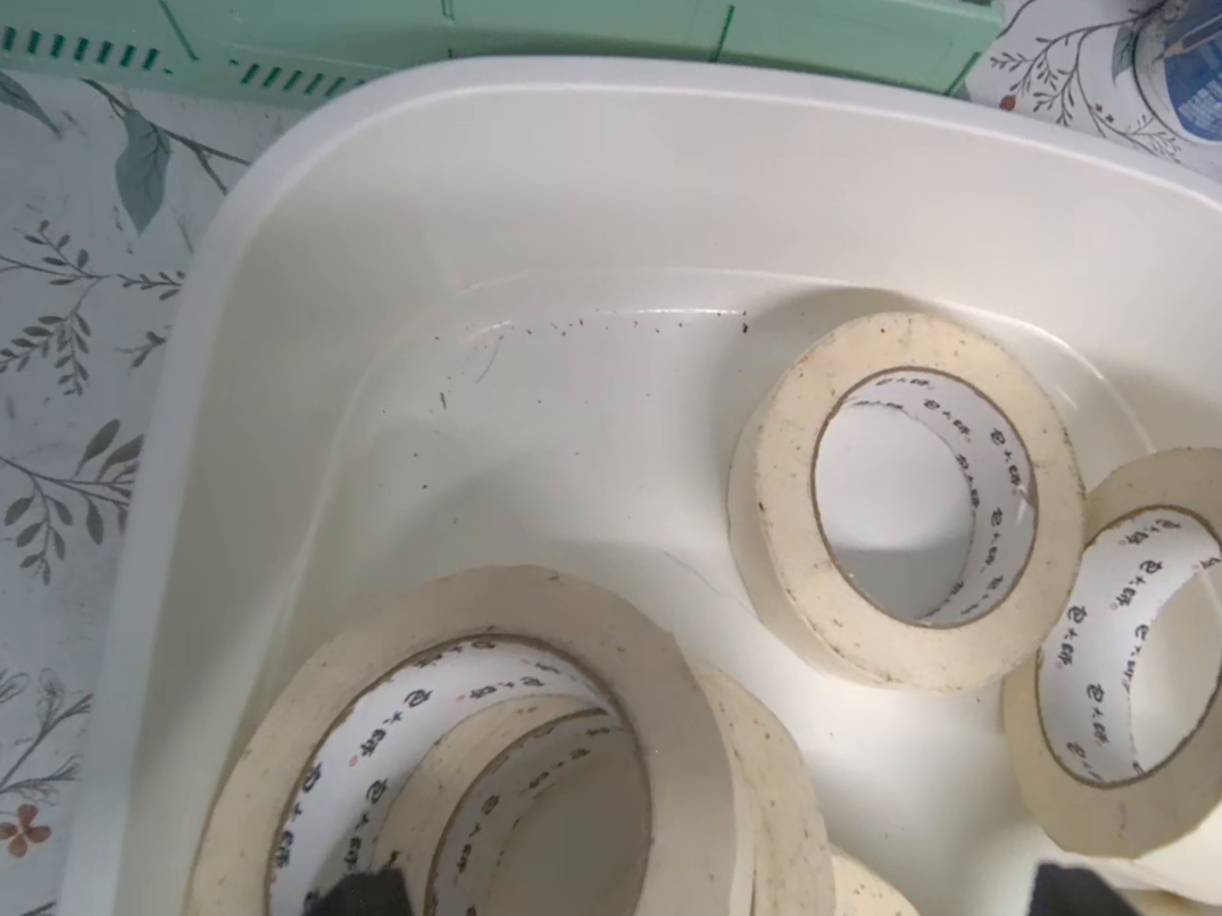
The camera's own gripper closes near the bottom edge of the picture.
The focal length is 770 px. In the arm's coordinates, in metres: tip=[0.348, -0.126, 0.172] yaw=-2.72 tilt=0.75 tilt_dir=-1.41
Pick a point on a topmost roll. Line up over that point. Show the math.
Topmost roll: pixel (698, 774)
Where the gripper would land: (639, 826)
Error right in the image ~ 0.012 m
Error up in the image ~ 0.009 m
Image right, in the arm's axes = (cos(yaw), sin(yaw)) = (cos(-2.72), sin(-2.72)) = (-0.912, -0.409)
Image up, in the arm's axes = (-sin(yaw), cos(yaw)) = (0.409, -0.912)
Move = error right * image right + error up * image up = 0.012 * (-0.912, -0.409) + 0.009 * (0.409, -0.912) = (-0.007, -0.013) m
Target = tip + move = (0.348, -0.126) + (-0.007, -0.013) = (0.341, -0.139) m
Distance to move = sqrt((-0.007)**2 + (-0.013)**2) = 0.015 m
Lined up to begin with (within 0.02 m)? 0.015 < 0.02, so yes
